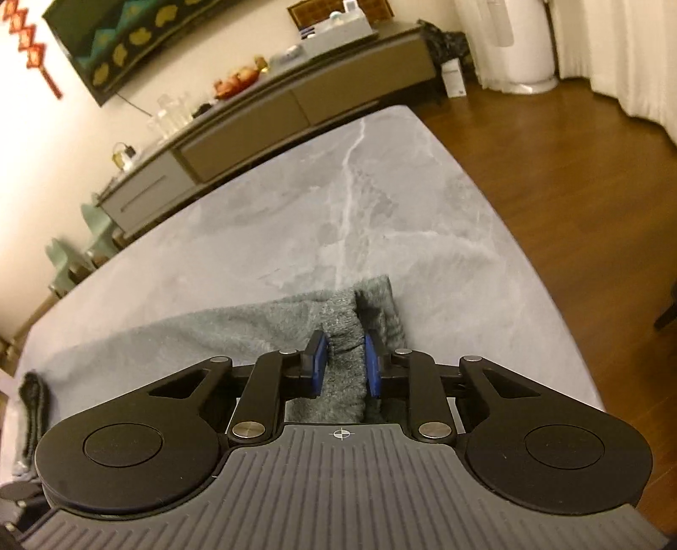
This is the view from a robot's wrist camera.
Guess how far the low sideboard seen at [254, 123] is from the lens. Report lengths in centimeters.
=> 115.4 cm
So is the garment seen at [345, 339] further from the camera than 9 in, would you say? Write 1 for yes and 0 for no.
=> 0
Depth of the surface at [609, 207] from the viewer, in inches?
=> 24.5 in
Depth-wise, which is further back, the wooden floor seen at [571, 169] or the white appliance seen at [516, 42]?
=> the white appliance
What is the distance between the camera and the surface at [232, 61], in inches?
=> 49.3 in
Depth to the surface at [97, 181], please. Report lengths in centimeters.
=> 151.7 cm
